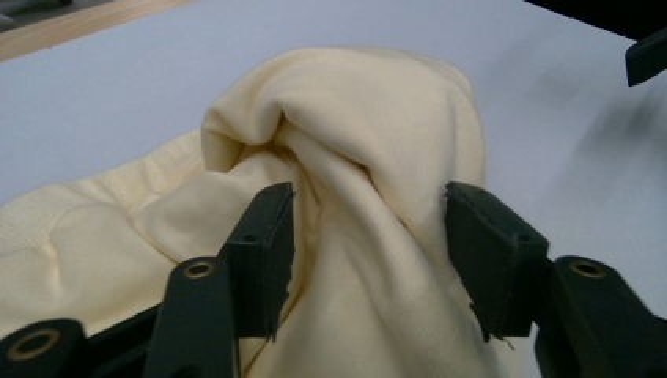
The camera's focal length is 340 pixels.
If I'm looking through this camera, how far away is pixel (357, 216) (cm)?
8.9 cm
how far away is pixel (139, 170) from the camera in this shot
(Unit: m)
0.193 m
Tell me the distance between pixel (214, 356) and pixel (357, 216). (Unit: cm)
5.0 cm
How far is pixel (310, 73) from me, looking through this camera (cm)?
10.8 cm
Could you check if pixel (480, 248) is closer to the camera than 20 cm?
yes
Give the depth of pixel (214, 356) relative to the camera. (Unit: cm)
4.8 cm
